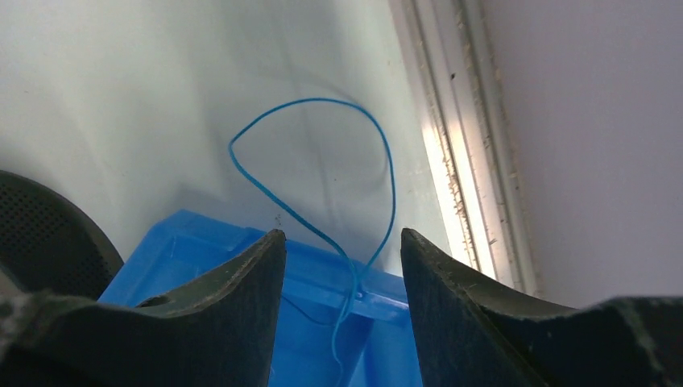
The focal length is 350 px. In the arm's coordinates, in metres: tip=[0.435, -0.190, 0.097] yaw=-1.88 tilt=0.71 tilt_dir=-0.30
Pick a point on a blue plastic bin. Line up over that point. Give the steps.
Blue plastic bin: pixel (191, 242)
Spot straight below the gripper: (344, 199)
Error right in the picture: about -0.079 m
Error up in the picture: about -0.013 m
Picture right, in the arm's axes = (cos(yaw), sin(yaw)) = (cos(-1.88), sin(-1.88)) = (-0.304, -0.953)
Picture up, in the arm's axes = (-sin(yaw), cos(yaw)) = (0.953, -0.304)
Move = error right * picture right + error up * picture up = -0.079 * (-0.304, -0.953) + (-0.013) * (0.953, -0.304) = (0.012, 0.079) m
New position = tip + move = (0.435, -0.190) + (0.012, 0.079) = (0.447, -0.111) m
Length of the move = sqrt(0.012^2 + 0.079^2) = 0.080 m
Lined up before moving (within 0.02 m)? 0.080 >= 0.02, so no
